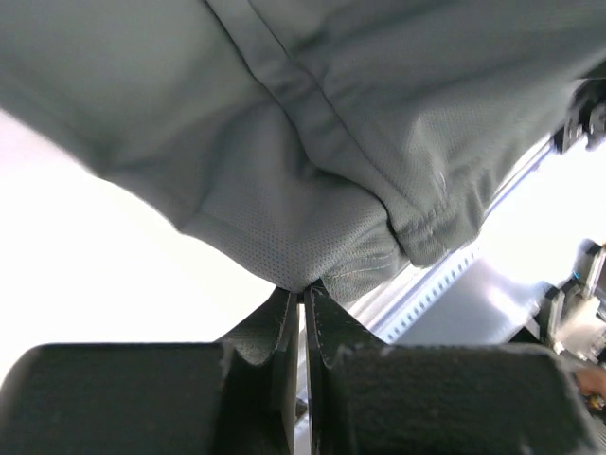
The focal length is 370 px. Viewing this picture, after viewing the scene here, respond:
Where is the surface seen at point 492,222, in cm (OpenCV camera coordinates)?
(22.0, -1.3, 43.5)

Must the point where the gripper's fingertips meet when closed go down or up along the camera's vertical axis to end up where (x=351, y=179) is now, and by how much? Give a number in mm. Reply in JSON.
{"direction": "up", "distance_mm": 38}

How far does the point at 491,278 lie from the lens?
1.745 ft

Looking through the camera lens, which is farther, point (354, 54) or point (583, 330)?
point (583, 330)

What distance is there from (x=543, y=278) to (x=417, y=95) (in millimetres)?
686

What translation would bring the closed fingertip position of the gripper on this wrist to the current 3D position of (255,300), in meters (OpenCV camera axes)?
(-0.037, 0.035, 0.136)

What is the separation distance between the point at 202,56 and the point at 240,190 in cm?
6.5

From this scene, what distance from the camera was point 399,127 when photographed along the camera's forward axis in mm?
139

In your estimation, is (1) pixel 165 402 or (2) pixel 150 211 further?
(2) pixel 150 211

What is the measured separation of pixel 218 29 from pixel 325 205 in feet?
0.309

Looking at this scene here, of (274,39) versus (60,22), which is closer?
(60,22)

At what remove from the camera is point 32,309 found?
0.193 m

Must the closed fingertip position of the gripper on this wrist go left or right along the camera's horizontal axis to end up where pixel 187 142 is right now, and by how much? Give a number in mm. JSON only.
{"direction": "left", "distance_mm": 53}

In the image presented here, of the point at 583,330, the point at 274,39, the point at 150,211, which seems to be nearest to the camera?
the point at 274,39

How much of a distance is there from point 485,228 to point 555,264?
0.354 metres

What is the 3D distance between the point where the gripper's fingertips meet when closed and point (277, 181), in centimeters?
4.0

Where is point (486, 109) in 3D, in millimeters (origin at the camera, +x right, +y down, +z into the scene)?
(68, -47, 139)

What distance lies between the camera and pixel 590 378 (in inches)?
29.74

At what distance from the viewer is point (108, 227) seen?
0.191m

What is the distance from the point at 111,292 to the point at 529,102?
0.227 metres

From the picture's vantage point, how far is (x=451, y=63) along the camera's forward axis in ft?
0.463

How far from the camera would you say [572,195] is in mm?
533

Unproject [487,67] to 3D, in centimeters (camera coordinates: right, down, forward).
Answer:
(6.8, -6.2, 13.8)

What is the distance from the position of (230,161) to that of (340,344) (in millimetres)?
109

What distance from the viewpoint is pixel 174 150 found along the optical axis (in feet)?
0.560

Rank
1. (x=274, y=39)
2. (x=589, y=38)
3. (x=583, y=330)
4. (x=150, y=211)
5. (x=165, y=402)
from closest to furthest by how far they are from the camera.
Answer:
(x=165, y=402), (x=589, y=38), (x=274, y=39), (x=150, y=211), (x=583, y=330)

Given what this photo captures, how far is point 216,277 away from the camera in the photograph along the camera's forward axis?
25.0cm
